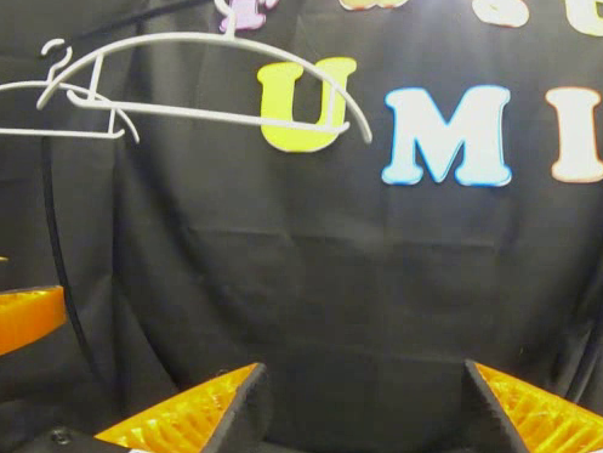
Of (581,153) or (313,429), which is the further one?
(313,429)

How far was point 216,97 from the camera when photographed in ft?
3.726

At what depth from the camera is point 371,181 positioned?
1.001 metres

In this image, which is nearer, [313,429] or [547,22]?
[547,22]

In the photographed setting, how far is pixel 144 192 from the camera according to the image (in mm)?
1160

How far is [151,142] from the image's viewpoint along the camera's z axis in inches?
45.54

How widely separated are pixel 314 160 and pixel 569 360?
101.1 centimetres

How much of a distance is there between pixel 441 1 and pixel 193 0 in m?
0.895

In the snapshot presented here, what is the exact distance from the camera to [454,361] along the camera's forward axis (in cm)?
93.7

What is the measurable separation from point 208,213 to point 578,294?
109.2cm

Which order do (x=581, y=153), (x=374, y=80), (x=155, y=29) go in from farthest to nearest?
(x=155, y=29), (x=374, y=80), (x=581, y=153)

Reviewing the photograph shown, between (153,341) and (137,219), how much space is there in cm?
44.9

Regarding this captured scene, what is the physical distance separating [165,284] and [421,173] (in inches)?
33.10

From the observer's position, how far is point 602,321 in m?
0.782

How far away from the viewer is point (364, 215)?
1.007 meters

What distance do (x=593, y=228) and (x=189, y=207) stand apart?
114.4 cm

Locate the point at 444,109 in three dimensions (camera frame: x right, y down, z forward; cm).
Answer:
(37.2, -35.1, 93.4)

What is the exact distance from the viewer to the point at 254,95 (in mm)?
1103

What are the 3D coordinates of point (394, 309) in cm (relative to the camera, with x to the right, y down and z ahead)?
(24.0, 24.9, 98.0)

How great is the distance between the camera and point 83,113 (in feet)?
3.476

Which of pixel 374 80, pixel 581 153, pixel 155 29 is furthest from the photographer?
pixel 155 29

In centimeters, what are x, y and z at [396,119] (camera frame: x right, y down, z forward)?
(24.7, -32.4, 97.9)
